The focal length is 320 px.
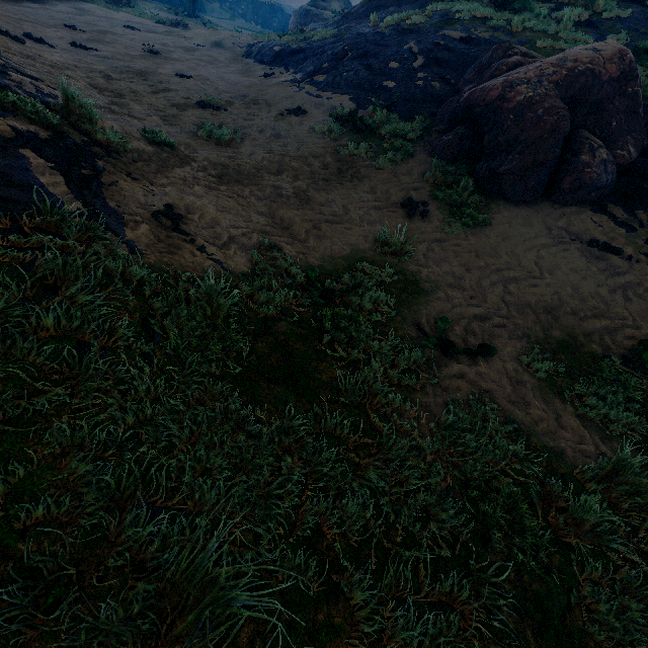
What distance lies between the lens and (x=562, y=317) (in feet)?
15.5

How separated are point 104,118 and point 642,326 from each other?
9204mm

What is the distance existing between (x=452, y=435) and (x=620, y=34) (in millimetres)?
15755

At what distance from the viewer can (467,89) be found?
28.4ft

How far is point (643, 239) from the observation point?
601 cm

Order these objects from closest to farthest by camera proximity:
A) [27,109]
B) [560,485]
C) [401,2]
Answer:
[560,485] < [27,109] < [401,2]

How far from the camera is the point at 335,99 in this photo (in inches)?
426

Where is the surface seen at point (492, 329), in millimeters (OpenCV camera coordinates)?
(2211, 73, 4250)

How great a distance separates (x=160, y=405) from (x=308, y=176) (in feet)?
20.4

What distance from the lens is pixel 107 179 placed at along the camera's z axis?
3469 millimetres

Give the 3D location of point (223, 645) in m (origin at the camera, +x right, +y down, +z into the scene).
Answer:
(-0.40, 1.27, 1.28)

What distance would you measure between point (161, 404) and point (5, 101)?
3.98m

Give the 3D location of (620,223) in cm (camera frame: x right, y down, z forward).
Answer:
(576, -196, 630)

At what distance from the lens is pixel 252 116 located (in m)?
9.32

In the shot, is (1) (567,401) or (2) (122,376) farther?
(1) (567,401)

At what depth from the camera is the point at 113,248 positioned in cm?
254

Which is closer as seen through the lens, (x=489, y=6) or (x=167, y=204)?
(x=167, y=204)

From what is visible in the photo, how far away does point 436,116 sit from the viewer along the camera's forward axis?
9.17m

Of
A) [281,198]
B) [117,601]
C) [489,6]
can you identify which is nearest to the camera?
[117,601]

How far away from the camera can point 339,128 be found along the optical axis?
895 centimetres

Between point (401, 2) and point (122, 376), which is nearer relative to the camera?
point (122, 376)

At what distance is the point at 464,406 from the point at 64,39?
1633 cm

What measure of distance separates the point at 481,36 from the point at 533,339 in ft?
40.2
